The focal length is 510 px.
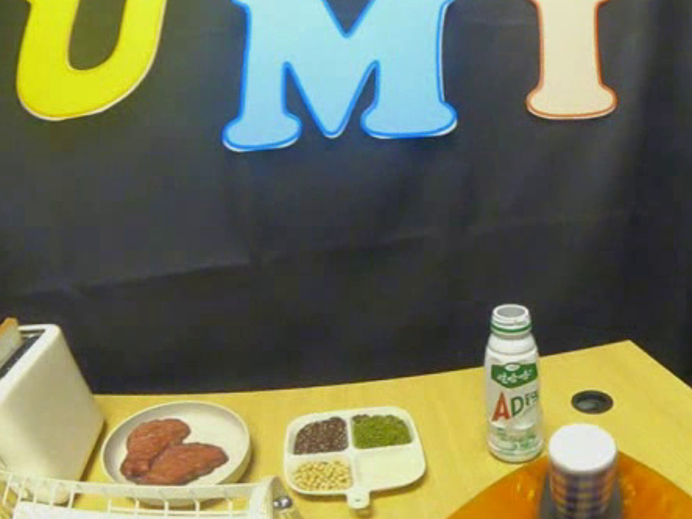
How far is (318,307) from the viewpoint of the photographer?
0.810 m

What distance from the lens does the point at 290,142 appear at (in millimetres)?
746

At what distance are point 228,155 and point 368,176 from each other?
0.222 meters

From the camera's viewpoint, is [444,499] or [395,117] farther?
[395,117]

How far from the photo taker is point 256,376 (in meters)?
0.827

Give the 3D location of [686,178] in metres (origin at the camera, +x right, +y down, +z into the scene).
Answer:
(0.614, -0.181, 0.776)

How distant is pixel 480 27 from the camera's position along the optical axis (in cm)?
72.3

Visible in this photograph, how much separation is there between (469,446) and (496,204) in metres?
0.446

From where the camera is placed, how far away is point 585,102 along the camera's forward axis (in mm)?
754

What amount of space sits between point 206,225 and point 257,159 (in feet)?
0.436

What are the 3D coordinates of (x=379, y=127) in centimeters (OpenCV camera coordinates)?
(4.0, -22.4, 75.2)

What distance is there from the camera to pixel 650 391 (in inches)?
22.20

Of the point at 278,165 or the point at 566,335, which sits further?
the point at 566,335

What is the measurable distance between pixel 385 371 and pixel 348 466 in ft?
1.127

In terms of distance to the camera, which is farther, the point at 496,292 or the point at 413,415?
the point at 496,292

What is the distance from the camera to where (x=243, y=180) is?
29.65 inches

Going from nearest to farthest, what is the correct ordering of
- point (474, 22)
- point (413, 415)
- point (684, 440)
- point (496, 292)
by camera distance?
1. point (684, 440)
2. point (413, 415)
3. point (474, 22)
4. point (496, 292)

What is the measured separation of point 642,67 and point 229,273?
0.799 metres

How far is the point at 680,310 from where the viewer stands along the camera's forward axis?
0.837 metres

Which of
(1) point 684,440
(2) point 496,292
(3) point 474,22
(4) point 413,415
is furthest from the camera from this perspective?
(2) point 496,292

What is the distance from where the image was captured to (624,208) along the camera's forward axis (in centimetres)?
79.2

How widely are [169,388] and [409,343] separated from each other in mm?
434

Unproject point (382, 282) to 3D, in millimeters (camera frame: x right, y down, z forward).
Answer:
(58, 42, 811)
